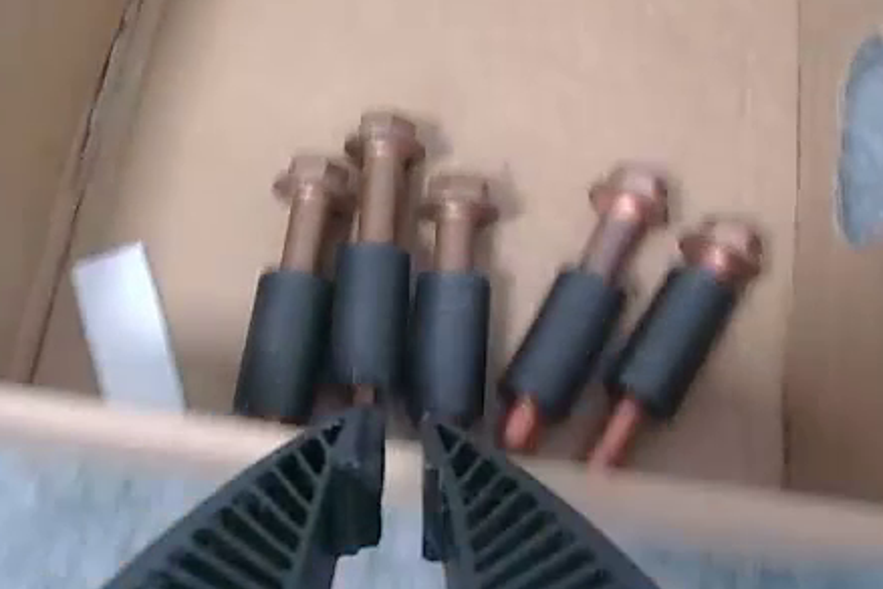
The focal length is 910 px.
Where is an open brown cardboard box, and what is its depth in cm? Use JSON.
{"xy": [1, 144], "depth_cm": 20.2}
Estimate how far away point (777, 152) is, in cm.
24.1
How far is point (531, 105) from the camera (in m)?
0.248
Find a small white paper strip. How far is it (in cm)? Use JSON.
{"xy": [130, 329], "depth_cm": 22.5}
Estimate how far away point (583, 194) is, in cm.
23.9
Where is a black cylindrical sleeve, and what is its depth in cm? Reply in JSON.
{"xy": [369, 315], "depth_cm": 21.0}
